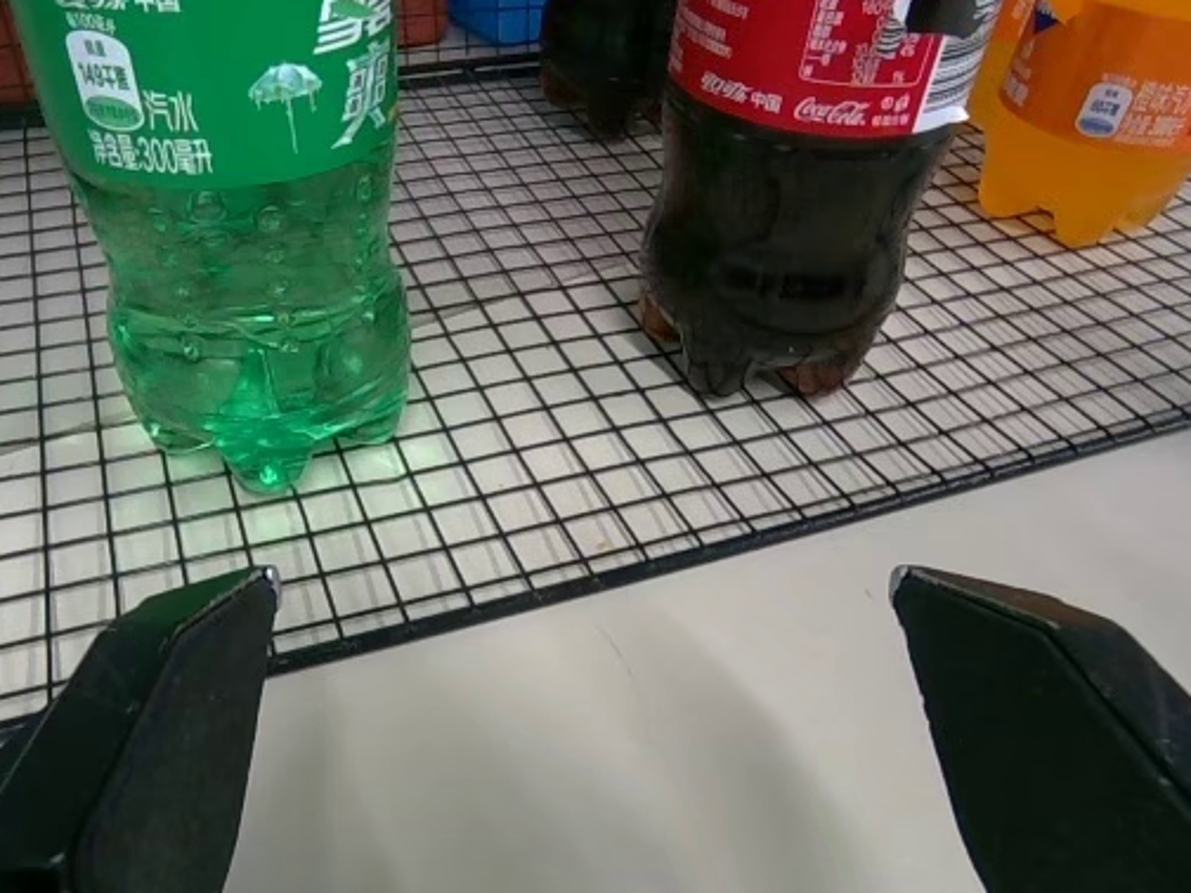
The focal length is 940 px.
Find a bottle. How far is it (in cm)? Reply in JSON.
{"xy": [814, 95], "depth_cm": 17.1}
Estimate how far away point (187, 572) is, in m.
0.185
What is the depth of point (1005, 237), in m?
0.295
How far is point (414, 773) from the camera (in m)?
0.157
